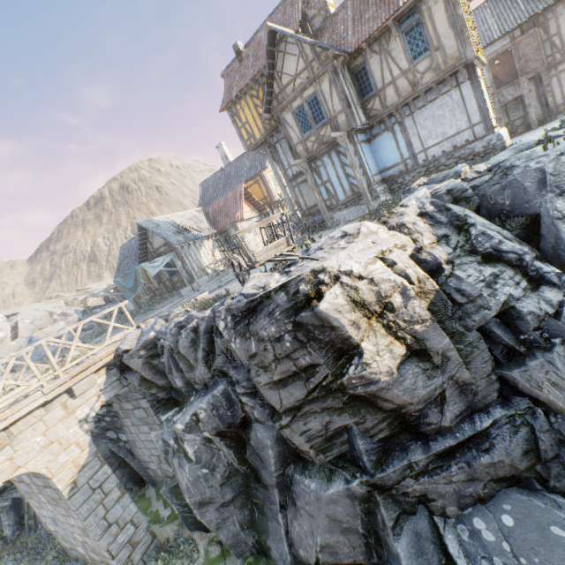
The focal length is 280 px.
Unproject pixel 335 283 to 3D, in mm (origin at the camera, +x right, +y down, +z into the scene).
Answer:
(1053, 27, 5664)

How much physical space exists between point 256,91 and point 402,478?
20080 millimetres

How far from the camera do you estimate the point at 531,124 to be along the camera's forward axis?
16875 millimetres

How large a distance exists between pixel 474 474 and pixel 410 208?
6.14 m

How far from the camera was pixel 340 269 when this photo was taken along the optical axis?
225 inches

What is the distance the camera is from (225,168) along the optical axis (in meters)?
31.6

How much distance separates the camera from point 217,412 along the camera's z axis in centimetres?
729

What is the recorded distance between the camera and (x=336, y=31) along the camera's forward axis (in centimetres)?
1426

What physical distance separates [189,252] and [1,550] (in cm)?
1882

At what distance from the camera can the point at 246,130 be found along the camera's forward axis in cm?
1888

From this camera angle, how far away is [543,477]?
579 cm

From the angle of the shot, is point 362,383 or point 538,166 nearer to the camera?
point 362,383

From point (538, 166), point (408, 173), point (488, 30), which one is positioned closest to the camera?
point (538, 166)

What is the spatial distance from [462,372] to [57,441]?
1039cm

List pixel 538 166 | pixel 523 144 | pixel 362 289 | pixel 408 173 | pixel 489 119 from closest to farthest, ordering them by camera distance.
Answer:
pixel 362 289 → pixel 538 166 → pixel 523 144 → pixel 489 119 → pixel 408 173

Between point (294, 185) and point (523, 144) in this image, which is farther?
point (294, 185)

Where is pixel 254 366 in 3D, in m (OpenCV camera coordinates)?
(-0.63, 1.92, 6.45)

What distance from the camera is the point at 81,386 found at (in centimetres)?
837

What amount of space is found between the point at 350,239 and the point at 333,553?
7.22m

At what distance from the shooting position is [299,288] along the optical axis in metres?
5.75

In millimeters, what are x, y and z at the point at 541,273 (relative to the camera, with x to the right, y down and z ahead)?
(5836, -209, 6363)

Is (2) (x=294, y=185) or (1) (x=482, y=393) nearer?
(1) (x=482, y=393)

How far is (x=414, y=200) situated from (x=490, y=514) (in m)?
7.32
